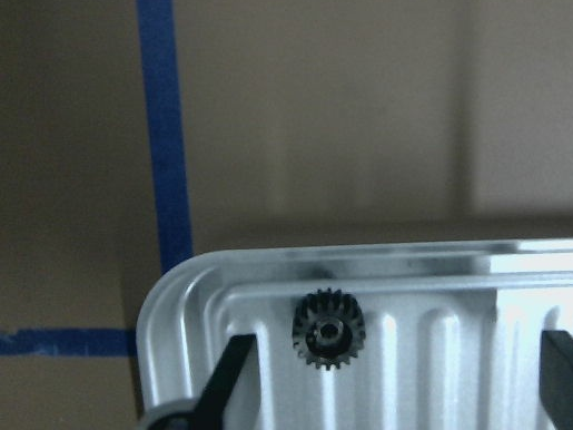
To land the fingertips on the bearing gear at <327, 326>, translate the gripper 2.1 centimetres left, 1.1 centimetres up and 0.8 centimetres back.
